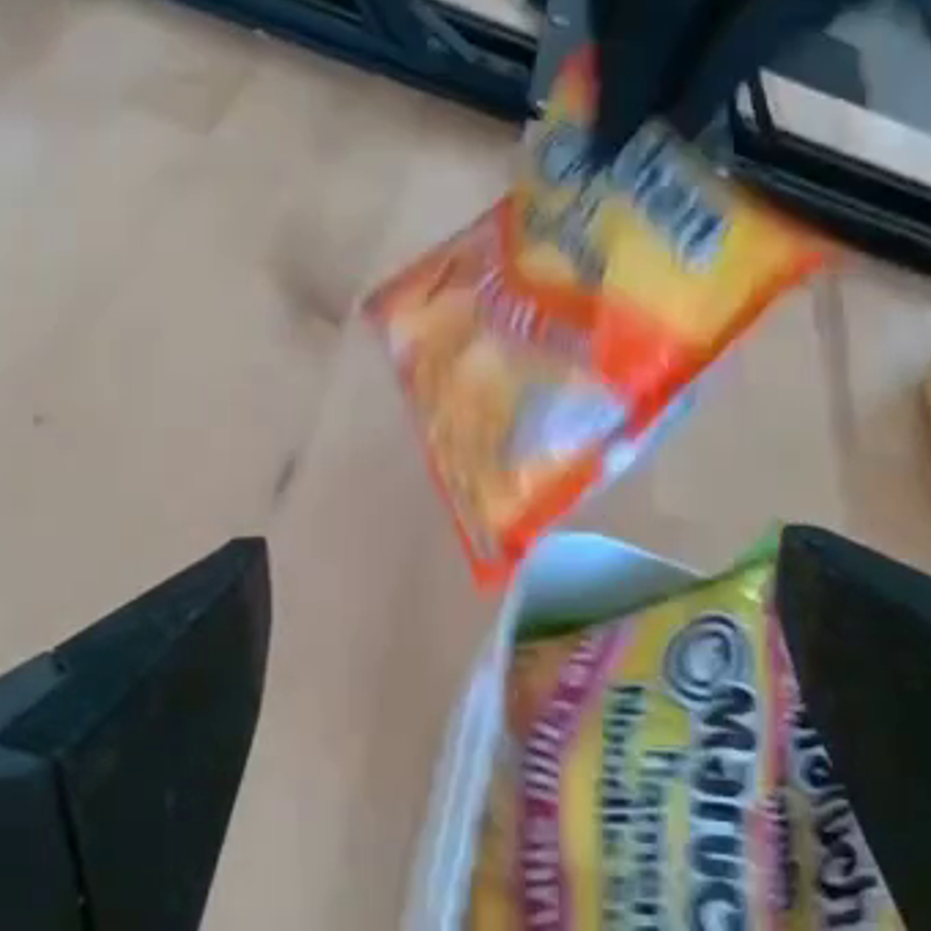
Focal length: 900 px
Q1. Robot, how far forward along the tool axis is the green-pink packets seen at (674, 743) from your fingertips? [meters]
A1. 0.061

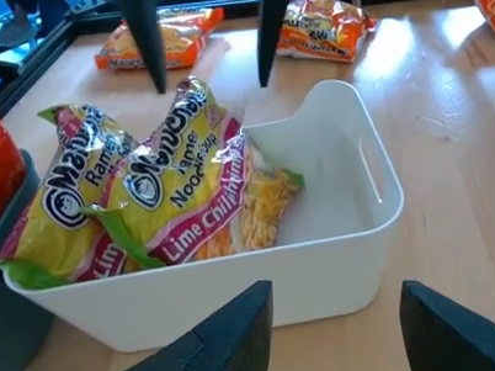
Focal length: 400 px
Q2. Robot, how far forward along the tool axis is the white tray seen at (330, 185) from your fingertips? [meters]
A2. 0.214

